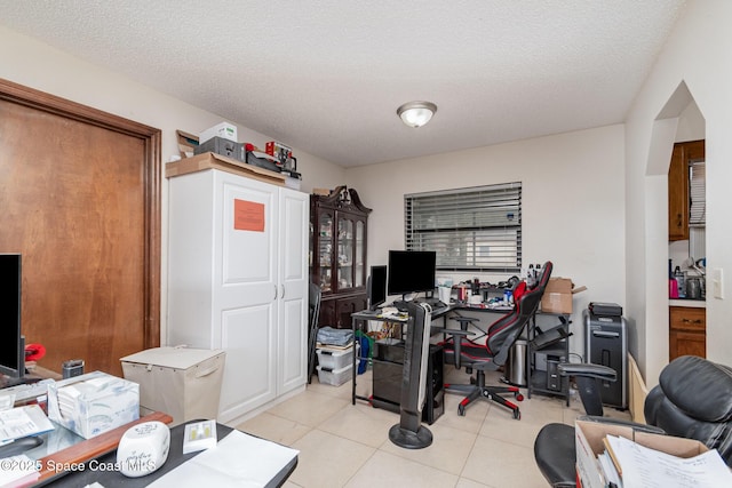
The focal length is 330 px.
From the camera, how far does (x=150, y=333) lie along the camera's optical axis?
8.35 feet

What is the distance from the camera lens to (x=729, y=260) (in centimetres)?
126

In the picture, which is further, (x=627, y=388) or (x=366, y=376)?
(x=366, y=376)

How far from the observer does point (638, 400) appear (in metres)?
2.36

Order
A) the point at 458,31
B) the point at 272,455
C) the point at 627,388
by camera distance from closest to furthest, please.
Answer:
the point at 272,455 < the point at 458,31 < the point at 627,388

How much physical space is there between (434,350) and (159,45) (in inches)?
111

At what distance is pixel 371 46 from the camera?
203 centimetres

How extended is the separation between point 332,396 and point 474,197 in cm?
272

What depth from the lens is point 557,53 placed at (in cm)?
209

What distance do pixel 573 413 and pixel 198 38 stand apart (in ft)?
12.6

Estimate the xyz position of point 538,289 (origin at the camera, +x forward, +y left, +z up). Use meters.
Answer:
(2.61, -1.36, -0.36)

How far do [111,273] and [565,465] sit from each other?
2918mm

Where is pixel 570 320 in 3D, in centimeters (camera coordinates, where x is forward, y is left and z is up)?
(332, -206, -77)

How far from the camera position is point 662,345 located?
233 cm

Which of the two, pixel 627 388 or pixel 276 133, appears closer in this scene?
pixel 627 388

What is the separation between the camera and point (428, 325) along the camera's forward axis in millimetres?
2250

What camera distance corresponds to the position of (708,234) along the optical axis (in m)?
1.44

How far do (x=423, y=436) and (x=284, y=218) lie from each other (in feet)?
6.76

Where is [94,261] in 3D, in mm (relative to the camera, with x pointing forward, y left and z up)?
(2289, 1888, -119)

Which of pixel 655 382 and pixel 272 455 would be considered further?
pixel 655 382

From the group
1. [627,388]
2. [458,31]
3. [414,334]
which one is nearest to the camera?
[458,31]

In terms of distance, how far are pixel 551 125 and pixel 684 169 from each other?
1146 mm

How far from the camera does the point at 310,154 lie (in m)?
4.20
